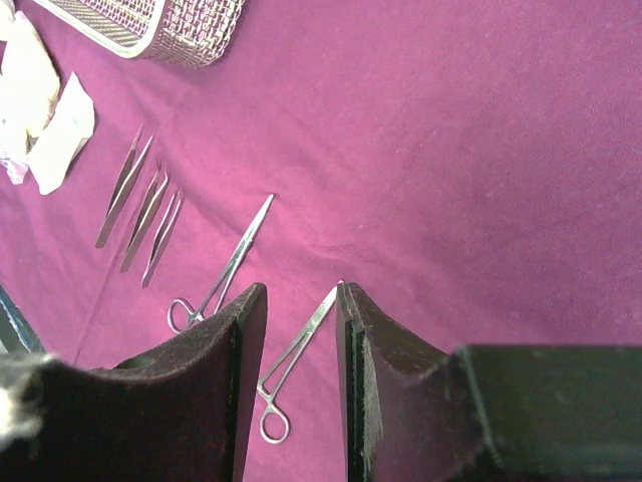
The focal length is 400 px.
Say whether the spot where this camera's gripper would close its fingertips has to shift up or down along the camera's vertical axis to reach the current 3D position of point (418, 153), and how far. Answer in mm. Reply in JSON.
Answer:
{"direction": "up", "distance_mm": 69}

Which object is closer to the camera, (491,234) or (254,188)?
(491,234)

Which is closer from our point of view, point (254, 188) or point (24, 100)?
point (254, 188)

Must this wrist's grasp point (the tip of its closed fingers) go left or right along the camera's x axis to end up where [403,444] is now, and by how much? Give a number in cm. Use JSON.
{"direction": "right", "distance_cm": 2.0}

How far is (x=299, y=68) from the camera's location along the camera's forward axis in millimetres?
257

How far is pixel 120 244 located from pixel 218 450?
33.7 centimetres

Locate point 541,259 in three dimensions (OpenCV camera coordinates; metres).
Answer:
(0.110, 0.007, 0.196)

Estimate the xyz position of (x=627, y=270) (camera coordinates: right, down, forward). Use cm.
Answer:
(14.0, 1.2, 17.9)

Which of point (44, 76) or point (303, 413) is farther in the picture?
point (44, 76)

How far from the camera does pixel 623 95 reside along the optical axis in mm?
175

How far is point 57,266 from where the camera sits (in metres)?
0.429

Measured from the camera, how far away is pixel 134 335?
1.207ft

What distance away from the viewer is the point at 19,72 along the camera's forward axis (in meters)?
0.401

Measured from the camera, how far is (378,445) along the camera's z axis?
0.066 meters

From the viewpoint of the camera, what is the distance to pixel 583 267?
0.187 metres

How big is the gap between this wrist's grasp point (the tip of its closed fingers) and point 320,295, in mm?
115

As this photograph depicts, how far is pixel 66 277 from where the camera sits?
1.384 ft

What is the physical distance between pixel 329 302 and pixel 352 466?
0.161 m

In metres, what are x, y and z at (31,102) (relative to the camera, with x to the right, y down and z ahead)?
(-0.300, -0.147, 0.403)

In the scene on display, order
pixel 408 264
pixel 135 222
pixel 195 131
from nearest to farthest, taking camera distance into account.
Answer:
pixel 408 264 → pixel 195 131 → pixel 135 222

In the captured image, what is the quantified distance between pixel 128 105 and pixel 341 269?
247 millimetres

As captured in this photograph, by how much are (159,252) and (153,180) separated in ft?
0.202

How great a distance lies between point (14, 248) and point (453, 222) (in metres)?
0.517

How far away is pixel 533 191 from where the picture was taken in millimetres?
196

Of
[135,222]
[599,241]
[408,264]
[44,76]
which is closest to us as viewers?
[599,241]

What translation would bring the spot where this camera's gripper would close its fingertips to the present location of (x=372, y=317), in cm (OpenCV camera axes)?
(2.1, 0.2, -4.6)

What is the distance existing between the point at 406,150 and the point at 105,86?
29.5cm
